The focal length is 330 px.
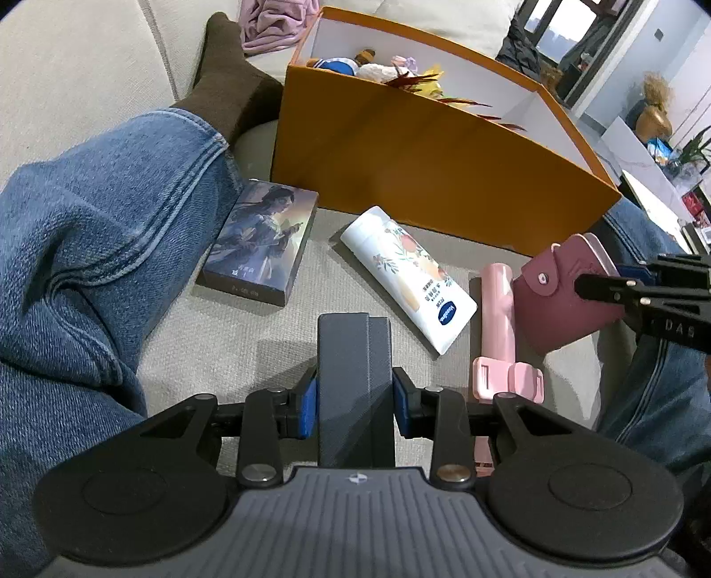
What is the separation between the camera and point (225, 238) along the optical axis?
0.202 m

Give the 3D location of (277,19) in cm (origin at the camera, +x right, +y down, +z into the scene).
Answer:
(-12.4, -42.5, 36.5)

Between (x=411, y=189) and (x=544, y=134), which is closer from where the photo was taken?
(x=411, y=189)

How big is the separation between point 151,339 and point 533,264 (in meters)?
0.278

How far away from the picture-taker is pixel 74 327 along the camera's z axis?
89 millimetres

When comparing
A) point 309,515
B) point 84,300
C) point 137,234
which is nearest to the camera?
point 309,515

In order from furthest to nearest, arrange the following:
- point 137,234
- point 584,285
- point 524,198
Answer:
point 524,198 > point 584,285 > point 137,234

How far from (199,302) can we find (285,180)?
107mm

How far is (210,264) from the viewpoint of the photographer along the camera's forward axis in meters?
0.191

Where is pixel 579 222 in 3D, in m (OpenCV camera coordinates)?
(0.206, -0.069, 0.253)

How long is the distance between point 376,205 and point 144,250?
17.5 cm

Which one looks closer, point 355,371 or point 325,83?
point 355,371

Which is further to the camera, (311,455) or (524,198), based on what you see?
(524,198)

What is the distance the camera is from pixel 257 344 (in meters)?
0.199

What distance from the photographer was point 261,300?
0.684ft

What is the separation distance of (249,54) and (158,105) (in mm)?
239

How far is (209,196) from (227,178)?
0.033m

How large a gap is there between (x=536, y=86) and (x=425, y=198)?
0.275m

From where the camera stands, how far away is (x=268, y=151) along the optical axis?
0.967 feet

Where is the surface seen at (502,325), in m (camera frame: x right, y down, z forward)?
(0.109, 0.022, 0.233)

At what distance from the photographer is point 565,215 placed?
24.7cm

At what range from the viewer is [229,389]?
0.597 feet

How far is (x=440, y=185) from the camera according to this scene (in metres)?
0.231
